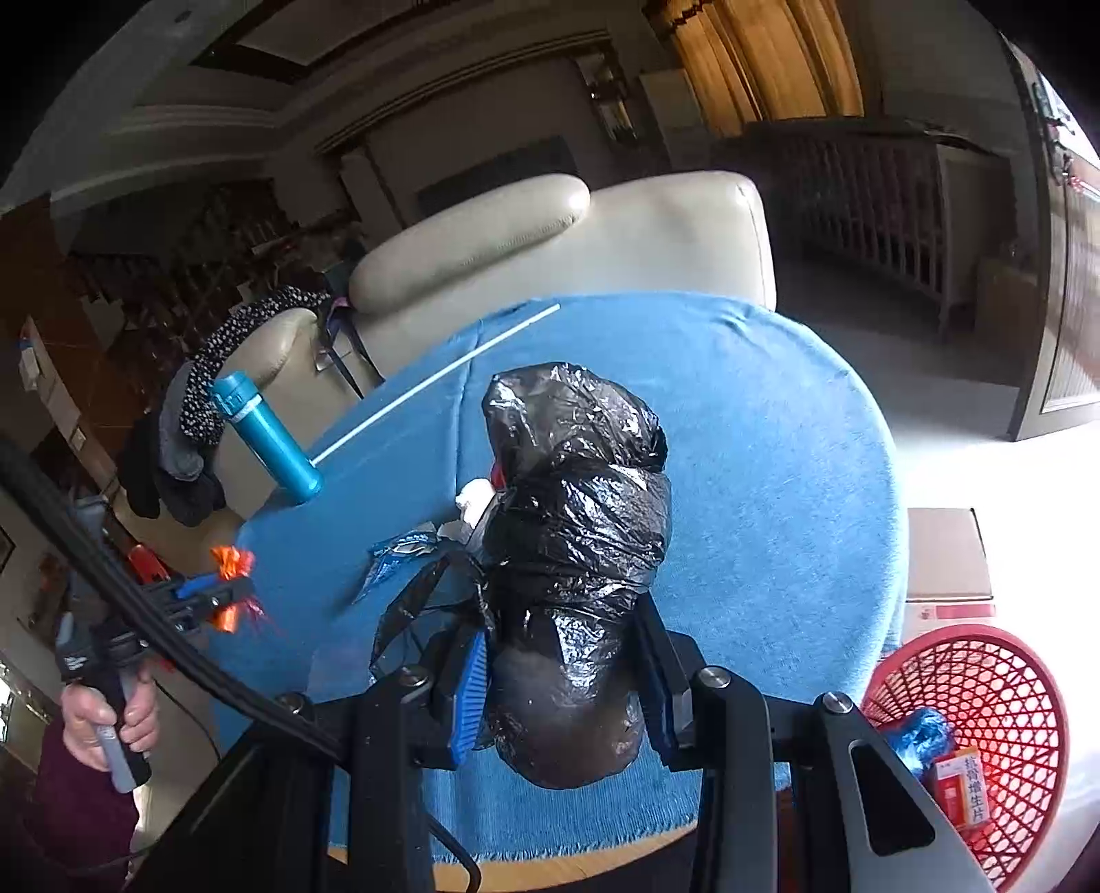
the wadded black plastic bag at x=578, y=525 range from camera (cm) = 9.7
the wadded black plastic bag at x=578, y=525 grasp width (cm) = 4.1
